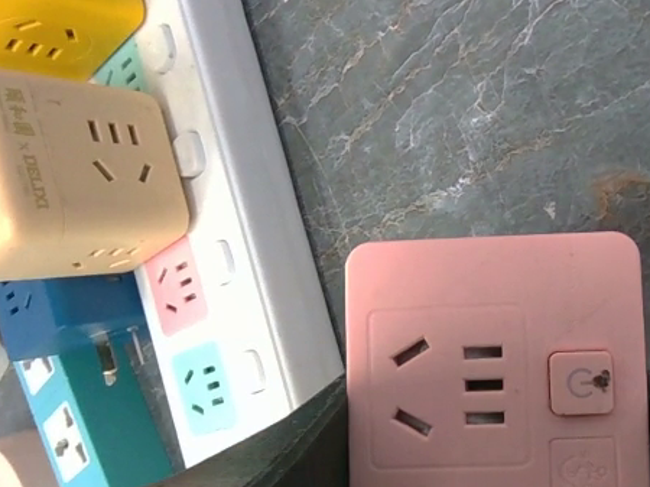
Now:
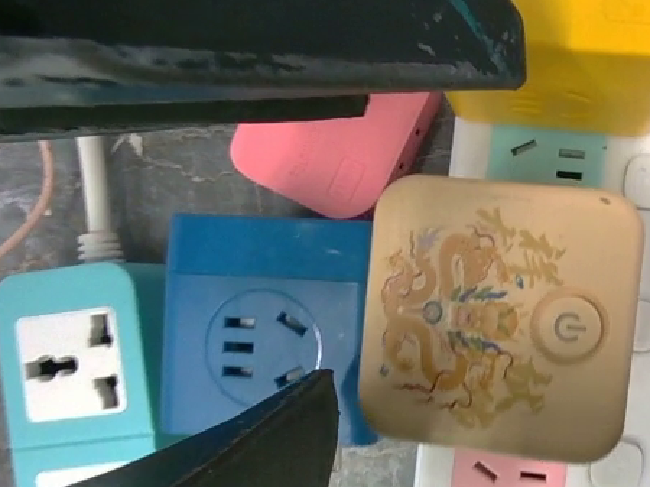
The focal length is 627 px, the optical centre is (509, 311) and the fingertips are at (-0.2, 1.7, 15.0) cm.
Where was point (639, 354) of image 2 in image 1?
[187, 179]
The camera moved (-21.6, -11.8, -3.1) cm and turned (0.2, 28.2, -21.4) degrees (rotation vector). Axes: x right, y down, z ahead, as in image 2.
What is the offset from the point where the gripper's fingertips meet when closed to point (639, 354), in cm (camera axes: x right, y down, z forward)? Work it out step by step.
In image 1: (187, 179)
Lens distortion: small
Corrected for the turn = (187, 179) rotated by (-0.2, -28.2, 21.4) degrees = (-252, -125)
Shift in x = -252 − 639 = -891 px
Pixels from centre = -252 − 509 = -761 px
Depth = (focal length × move right − pixels from centre × move ahead) ÷ shift = (627 × (-21.6) − (-761) × (-3.1)) ÷ (-891) = (-13543.2 − 2359.1) ÷ (-891) = -15902.3 ÷ (-891) = 17.8 cm
Right of the camera = (x − centre x) × depth ÷ focal length = (639 − 509) × 17.8 ÷ 627 = 3.7 cm
Down from the camera = (y − centre y) × depth ÷ focal length = (354 − 311) × 17.8 ÷ 627 = 1.2 cm
Offset = (right, down, depth) − fingertips = (3.7, 1.2, 17.8) − (-0.2, 1.7, 15.0) = (3.9, -0.5, 2.8) cm
Between the fingers? no
